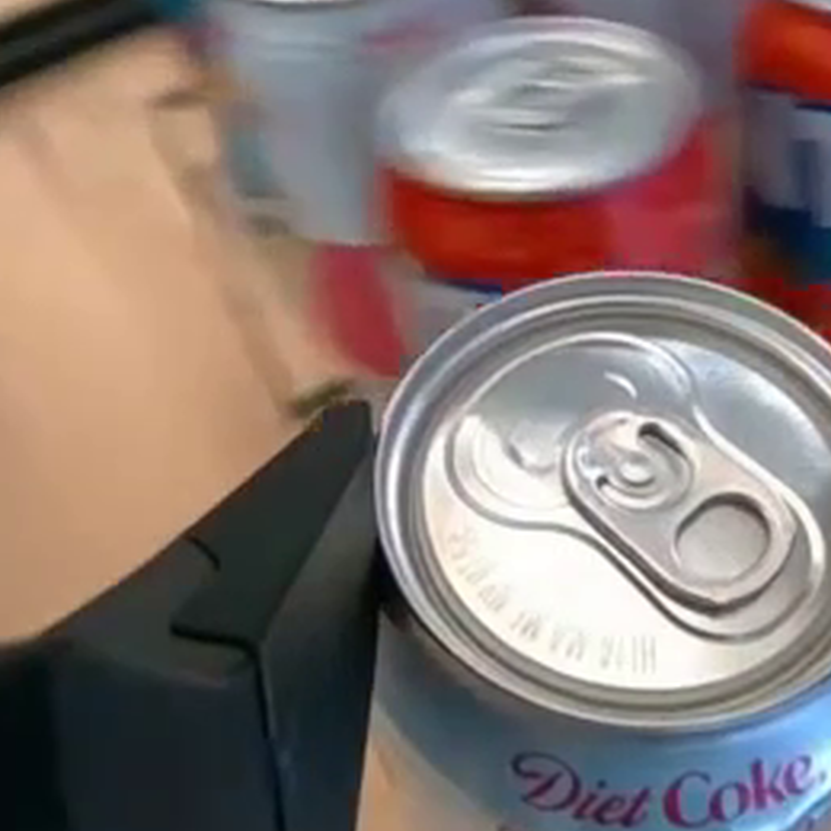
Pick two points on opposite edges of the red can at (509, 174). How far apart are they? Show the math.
Real size ≈ 6.5 cm
Opposite edges: (385, 207), (713, 122)
Size in the image = √((713 − 385)² + (207 − 122)²) = 339 px
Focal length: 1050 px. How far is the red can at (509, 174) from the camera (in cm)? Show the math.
Distance from the camera = focal length × real size / size in the image = 1050 × 6.5 / 339 = 20.1 cm
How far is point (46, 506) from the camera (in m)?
0.484
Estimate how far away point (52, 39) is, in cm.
80.7
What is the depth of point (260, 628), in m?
0.072
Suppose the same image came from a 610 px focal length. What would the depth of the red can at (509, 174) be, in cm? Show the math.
Distance from the camera = focal length × real size / size in the image = 610 × 6.5 / 339 = 11.7 cm
